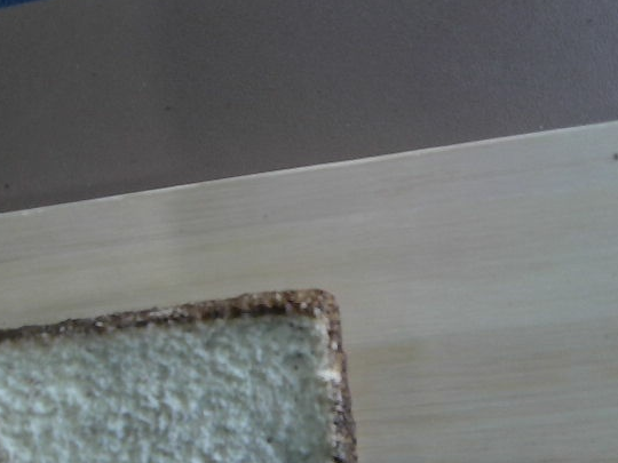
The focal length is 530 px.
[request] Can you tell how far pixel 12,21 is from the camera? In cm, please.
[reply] 18.2
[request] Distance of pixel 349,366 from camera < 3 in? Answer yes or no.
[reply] No.
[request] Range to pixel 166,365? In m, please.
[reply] 0.153
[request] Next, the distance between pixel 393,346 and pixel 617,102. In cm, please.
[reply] 10.1
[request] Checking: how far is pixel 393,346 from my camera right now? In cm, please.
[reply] 15.5
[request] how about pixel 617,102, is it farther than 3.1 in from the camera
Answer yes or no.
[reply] Yes.
